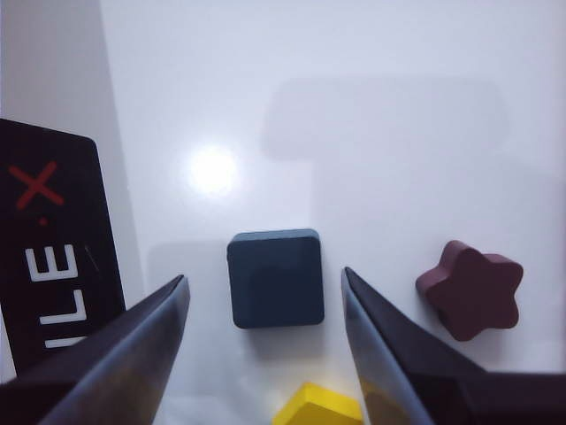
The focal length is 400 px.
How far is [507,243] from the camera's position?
14.0cm

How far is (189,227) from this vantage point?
0.152 metres

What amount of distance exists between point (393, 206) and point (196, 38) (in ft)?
0.304

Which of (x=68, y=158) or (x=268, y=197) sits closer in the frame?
(x=268, y=197)

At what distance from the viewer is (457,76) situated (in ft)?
0.443

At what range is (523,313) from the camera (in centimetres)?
14.2

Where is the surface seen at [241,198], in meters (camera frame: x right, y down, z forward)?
(-0.017, -0.005, 0.149)

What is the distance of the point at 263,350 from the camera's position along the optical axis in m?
0.154

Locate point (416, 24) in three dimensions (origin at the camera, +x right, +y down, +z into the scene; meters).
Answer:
(0.043, -0.063, 0.135)

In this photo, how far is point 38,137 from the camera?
182 millimetres

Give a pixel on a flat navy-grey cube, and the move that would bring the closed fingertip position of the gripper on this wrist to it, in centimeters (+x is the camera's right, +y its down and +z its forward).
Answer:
(275,279), offset (0.4, -0.1, -0.1)

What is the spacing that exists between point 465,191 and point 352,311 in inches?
2.33

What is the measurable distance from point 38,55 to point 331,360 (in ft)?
0.593

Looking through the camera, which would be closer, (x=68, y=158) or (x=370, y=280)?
(x=370, y=280)

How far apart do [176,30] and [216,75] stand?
0.022 m

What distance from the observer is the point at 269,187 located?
0.483 feet

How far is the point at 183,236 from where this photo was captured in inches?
6.02
